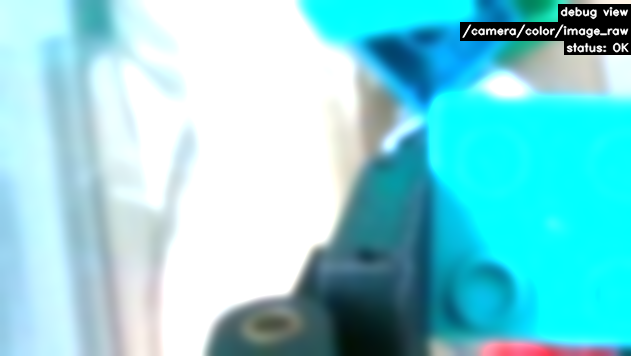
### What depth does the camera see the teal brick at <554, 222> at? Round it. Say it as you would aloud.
Ten centimetres

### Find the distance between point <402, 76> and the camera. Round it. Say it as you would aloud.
Sixteen centimetres

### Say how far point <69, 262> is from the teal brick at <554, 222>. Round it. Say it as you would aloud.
Seven centimetres

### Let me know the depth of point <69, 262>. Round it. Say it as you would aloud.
Eleven centimetres

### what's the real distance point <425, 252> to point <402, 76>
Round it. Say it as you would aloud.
Seven centimetres

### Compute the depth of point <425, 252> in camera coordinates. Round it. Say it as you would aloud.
Nine centimetres

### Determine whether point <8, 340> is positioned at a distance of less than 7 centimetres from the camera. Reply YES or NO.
NO

